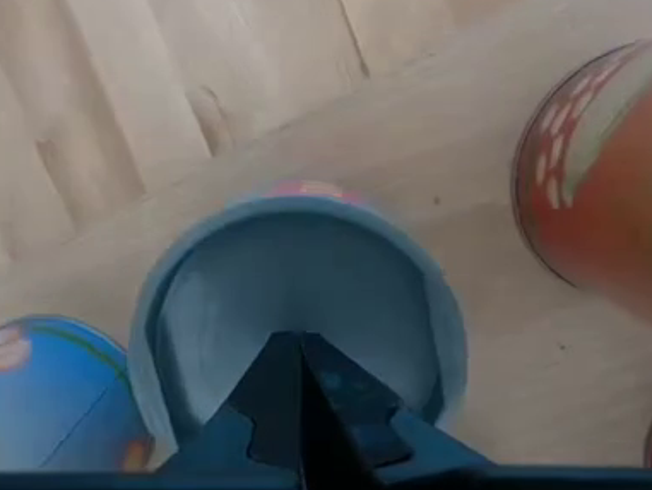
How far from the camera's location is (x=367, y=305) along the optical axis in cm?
10.5

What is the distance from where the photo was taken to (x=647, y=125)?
0.101m

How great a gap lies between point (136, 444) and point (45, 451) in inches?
1.56

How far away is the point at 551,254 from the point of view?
150mm

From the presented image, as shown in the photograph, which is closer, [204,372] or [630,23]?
[204,372]

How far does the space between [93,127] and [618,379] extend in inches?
10.58

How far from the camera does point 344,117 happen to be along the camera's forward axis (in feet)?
0.511

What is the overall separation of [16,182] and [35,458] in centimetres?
24.3

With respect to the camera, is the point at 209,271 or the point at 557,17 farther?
the point at 557,17

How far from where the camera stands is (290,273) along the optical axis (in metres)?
0.105

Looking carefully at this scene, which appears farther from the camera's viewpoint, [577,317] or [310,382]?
[577,317]

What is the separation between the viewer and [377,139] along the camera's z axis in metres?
0.156

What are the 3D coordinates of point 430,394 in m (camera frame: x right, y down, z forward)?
(0.019, 0.028, 0.107)

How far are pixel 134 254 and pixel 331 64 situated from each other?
175 millimetres

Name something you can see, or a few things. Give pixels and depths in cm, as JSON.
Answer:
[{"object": "small can", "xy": [293, 317], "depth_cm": 10.5}]

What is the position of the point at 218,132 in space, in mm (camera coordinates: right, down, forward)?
(-59, -61, 299)

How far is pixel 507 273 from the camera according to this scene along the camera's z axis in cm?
16.2

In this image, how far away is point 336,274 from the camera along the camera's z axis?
0.343 feet
